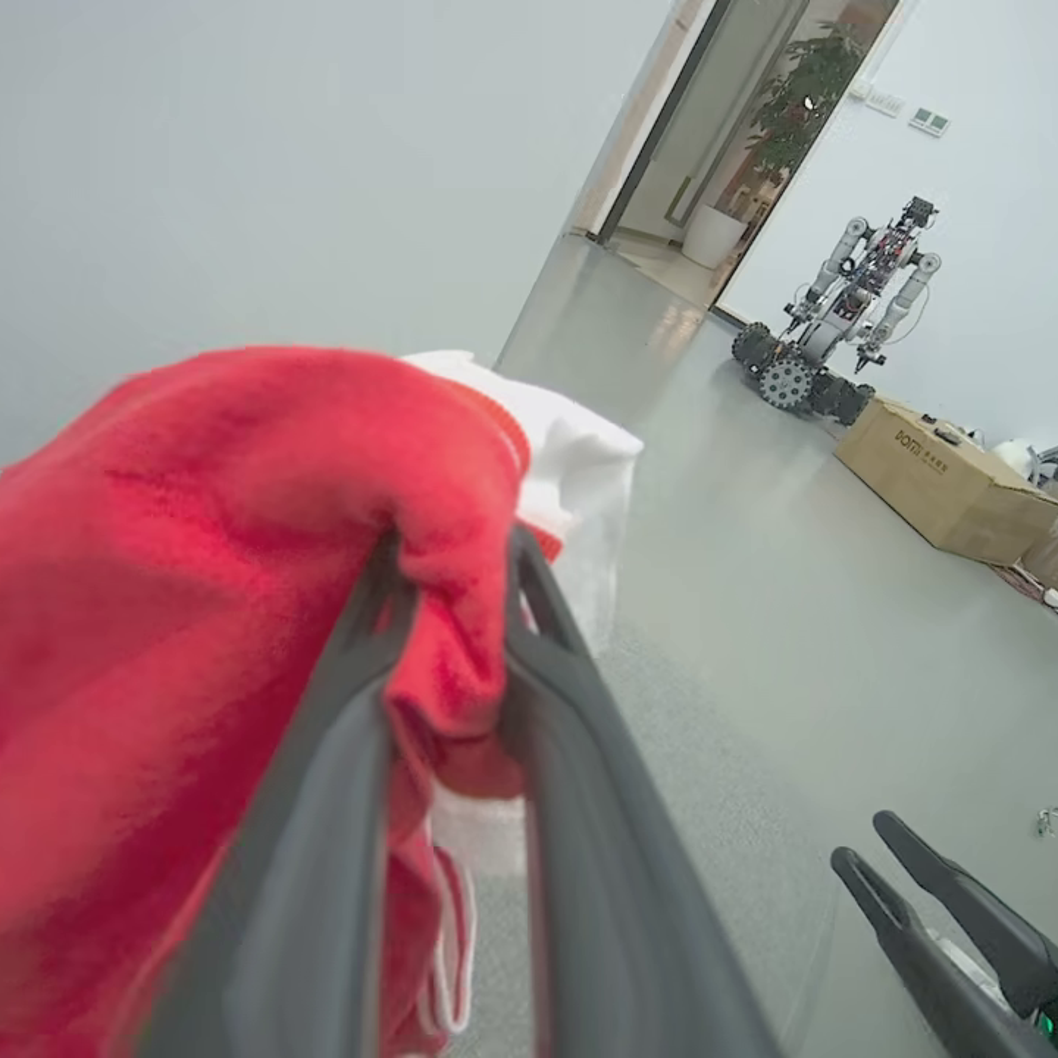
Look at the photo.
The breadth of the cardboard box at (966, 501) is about 30 cm.
